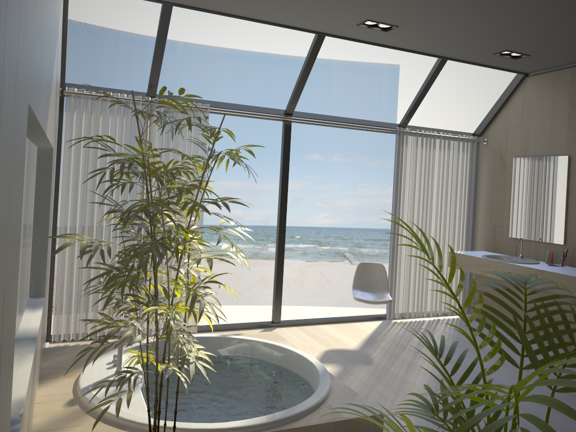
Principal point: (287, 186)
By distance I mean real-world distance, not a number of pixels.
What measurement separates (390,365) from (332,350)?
537 mm

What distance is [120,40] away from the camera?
14.0 metres

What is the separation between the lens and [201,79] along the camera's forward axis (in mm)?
14944

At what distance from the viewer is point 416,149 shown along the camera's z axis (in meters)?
5.44

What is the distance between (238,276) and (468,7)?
12.8 meters

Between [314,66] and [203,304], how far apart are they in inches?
576

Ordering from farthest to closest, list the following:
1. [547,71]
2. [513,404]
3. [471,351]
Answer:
[547,71]
[471,351]
[513,404]

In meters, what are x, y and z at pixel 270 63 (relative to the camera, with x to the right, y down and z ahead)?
(-0.53, -3.81, 15.50)

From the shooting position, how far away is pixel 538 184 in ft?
16.9

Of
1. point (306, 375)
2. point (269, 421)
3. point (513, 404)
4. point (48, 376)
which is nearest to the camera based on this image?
point (513, 404)

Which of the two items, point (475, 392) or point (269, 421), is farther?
point (269, 421)

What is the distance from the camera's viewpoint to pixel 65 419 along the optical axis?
257 cm

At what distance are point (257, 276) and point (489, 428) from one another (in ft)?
48.8

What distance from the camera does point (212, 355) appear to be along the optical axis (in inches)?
156

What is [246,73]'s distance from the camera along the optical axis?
50.3 feet

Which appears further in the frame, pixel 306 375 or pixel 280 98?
pixel 280 98

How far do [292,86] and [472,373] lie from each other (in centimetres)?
1264

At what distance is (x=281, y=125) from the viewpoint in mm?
15587

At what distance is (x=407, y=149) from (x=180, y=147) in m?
2.47

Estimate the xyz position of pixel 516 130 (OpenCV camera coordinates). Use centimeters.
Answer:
(251, -61, 546)

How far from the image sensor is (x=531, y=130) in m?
5.28

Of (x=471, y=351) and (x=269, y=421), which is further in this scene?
(x=471, y=351)

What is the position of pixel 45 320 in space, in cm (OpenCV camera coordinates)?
(-174, 96, 357)
